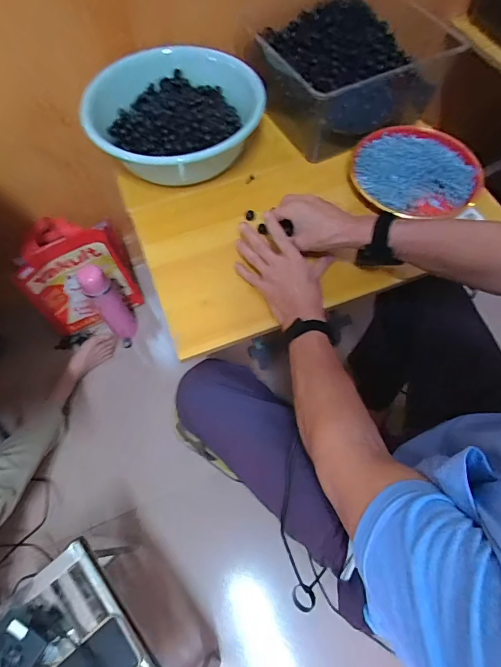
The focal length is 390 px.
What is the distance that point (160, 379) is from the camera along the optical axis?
42.54 inches

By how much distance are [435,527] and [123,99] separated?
0.782m

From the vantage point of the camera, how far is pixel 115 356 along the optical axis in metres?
1.045

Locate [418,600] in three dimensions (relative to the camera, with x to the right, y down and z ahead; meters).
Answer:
(0.091, 0.145, 0.214)

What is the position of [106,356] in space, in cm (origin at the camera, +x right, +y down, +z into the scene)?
(-37.6, 6.1, 102.9)

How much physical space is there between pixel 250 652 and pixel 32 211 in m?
1.075

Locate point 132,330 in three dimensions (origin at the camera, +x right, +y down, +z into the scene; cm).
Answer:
(-32.4, -0.7, 108.3)

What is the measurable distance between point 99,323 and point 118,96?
0.574m

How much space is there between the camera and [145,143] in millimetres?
664

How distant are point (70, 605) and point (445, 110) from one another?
1.042 metres

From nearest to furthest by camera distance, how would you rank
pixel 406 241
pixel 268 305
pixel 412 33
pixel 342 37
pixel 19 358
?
pixel 406 241, pixel 268 305, pixel 342 37, pixel 412 33, pixel 19 358

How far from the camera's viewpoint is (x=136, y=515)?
89.7 cm

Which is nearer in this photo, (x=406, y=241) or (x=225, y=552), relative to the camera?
(x=406, y=241)

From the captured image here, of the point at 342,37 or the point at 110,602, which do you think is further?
the point at 342,37

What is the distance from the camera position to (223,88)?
2.280 ft

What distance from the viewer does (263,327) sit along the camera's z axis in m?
0.568

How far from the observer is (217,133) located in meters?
0.667

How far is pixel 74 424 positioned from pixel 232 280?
63.0 cm

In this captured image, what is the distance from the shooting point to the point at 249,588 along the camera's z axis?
2.827ft

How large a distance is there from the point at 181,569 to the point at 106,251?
29.51 inches

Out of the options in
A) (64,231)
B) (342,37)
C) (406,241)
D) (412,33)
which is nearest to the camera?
(406,241)

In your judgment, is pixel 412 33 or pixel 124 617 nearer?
pixel 124 617

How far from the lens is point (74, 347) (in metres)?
1.098
